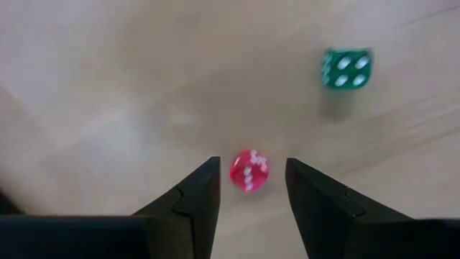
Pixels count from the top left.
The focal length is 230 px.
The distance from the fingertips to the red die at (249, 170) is one centimetre.
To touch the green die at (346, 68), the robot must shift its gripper three centimetres to the right, five centimetres up and one centimetre back.
